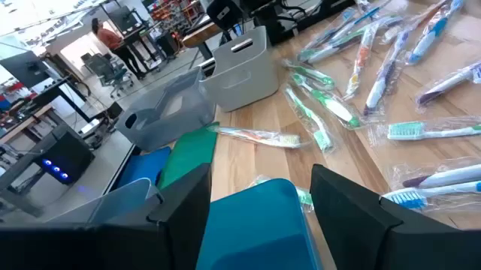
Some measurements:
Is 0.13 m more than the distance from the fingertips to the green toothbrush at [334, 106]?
No
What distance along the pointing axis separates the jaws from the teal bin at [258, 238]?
0.090 m in the pointing direction.
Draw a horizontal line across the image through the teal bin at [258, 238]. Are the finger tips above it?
Yes.
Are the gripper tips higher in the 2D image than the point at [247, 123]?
No.
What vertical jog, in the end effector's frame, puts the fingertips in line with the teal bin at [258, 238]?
0.117 m down in the wrist view.
